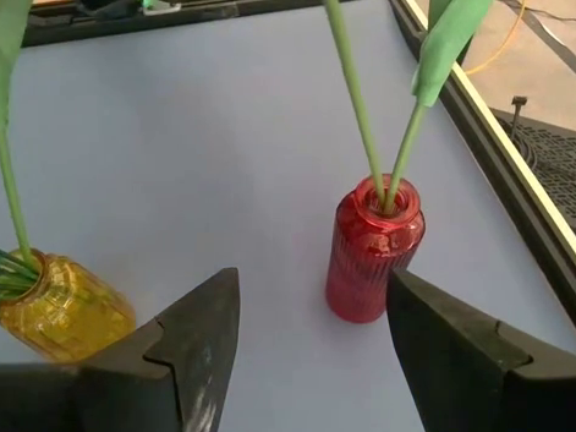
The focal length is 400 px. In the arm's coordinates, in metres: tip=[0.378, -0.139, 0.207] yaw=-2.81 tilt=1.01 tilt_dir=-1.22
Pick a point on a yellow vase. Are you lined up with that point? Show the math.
Yellow vase: pixel (65, 310)
Going straight down, the gripper lands at: (301, 428)
Error right in the picture ≈ -0.139 m
Error up in the picture ≈ 0.047 m
Picture right, in the arm's axes = (cos(yaw), sin(yaw)) = (cos(-2.81), sin(-2.81)) = (-0.946, -0.326)
Picture up, in the arm's axes = (-sin(yaw), cos(yaw)) = (0.326, -0.946)
Move = error right · picture right + error up · picture up = -0.139 · (-0.946, -0.326) + 0.047 · (0.326, -0.946) = (0.147, 0.001) m
Target = tip + move = (0.378, -0.139) + (0.147, 0.001) = (0.525, -0.138) m
Length of the move = √(0.147² + 0.001²) = 0.147 m
Lined up (within 0.02 m)? 0.147 ≥ 0.02, so no
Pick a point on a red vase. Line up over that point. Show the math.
Red vase: pixel (371, 249)
Going straight down, the gripper lands at: (301, 428)
Error right in the picture ≈ 0.039 m
Error up in the picture ≈ 0.071 m
Picture right, in the arm's axes = (cos(yaw), sin(yaw)) = (cos(-2.81), sin(-2.81)) = (-0.946, -0.326)
Picture up, in the arm's axes = (-sin(yaw), cos(yaw)) = (0.326, -0.946)
Move = error right · picture right + error up · picture up = 0.039 · (-0.946, -0.326) + 0.071 · (0.326, -0.946) = (-0.014, -0.080) m
Target = tip + move = (0.378, -0.139) + (-0.014, -0.080) = (0.364, -0.219) m
Length of the move = √((-0.014)² + (-0.080)²) = 0.081 m
Lined up to begin with (within 0.02 m)? 0.081 ≥ 0.02, so no
